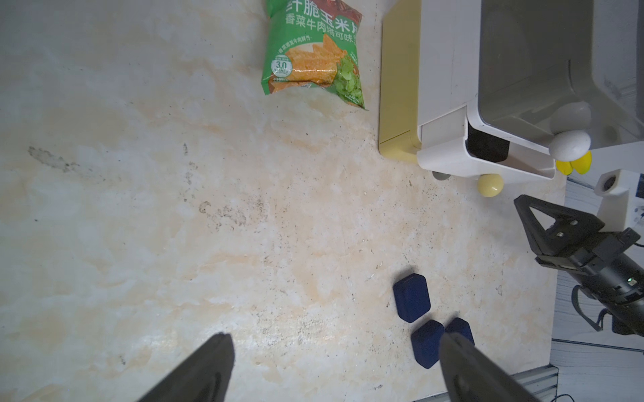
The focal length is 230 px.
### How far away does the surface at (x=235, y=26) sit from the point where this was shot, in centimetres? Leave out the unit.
24.4

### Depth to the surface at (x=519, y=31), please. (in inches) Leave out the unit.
7.2

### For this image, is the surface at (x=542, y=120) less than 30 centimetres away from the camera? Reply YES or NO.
YES

